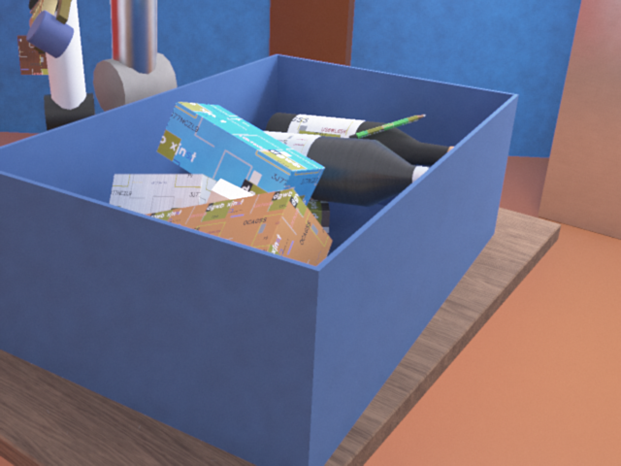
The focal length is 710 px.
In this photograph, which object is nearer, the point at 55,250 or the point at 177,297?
the point at 177,297

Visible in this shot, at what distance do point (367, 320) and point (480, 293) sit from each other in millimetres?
329

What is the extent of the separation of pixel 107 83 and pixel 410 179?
1.976ft

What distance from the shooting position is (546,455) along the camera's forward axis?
5.490 feet

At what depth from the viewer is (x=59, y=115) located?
1141 mm

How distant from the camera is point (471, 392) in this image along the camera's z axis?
187.0cm

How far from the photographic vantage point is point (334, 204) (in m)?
1.17

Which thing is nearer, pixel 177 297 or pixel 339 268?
pixel 339 268

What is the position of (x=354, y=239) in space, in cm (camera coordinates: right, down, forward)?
(3.6, 0.5, 57.7)

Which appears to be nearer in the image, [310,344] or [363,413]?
[310,344]

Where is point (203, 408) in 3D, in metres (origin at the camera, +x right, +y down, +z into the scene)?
(-0.099, 0.161, 0.654)

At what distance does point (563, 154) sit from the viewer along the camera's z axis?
274.1 centimetres

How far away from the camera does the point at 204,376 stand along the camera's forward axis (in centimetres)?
63.6

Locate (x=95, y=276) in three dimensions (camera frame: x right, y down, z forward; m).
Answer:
(-0.199, 0.040, 0.658)

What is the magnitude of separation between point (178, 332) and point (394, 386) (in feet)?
0.83

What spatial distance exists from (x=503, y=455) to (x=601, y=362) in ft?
1.75

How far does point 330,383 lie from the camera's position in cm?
61.2

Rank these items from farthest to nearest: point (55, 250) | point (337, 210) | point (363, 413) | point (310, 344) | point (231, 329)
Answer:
point (337, 210) → point (363, 413) → point (55, 250) → point (231, 329) → point (310, 344)

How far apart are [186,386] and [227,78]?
546 mm

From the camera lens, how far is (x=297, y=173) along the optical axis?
0.78 meters

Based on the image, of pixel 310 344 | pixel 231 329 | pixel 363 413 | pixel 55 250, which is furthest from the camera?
pixel 363 413

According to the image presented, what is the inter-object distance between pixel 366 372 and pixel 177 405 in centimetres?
18.4

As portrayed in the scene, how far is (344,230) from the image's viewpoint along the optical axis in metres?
1.08
